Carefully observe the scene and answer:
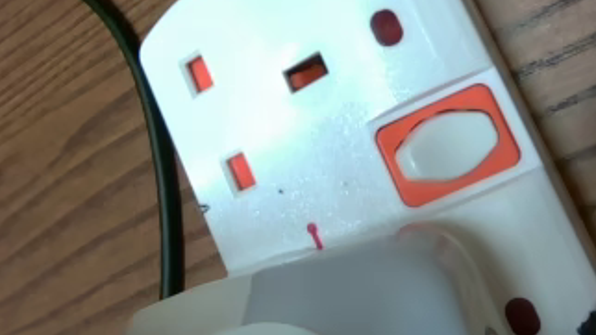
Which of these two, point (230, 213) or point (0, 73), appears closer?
point (230, 213)

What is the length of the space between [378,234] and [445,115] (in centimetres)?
2.4

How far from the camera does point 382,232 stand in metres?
0.110

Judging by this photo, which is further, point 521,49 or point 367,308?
point 521,49

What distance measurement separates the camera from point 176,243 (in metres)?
0.162

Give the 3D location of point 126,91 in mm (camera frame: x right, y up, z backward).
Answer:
(-48, 21, -166)

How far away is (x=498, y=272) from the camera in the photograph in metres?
0.102

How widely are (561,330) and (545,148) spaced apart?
33mm

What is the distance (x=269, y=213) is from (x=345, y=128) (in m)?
0.024

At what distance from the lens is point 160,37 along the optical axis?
127mm

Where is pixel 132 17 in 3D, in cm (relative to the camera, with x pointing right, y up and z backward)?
(-4.5, 4.1, -16.2)

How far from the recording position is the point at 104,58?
16.8 centimetres

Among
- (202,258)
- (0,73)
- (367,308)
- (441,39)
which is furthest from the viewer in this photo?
(0,73)

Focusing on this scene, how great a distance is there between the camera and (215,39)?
121 millimetres

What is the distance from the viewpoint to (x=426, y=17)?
0.347 feet

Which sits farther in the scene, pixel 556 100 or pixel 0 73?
pixel 0 73

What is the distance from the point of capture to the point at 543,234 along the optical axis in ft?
0.338

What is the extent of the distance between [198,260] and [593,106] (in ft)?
0.333

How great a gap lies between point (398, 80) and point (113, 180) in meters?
0.098

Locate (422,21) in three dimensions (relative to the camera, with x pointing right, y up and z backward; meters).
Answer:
(0.022, 0.026, -0.106)

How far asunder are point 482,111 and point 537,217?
20 mm

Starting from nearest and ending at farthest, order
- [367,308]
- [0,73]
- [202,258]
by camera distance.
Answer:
[367,308], [202,258], [0,73]

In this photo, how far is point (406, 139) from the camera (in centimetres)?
10.7
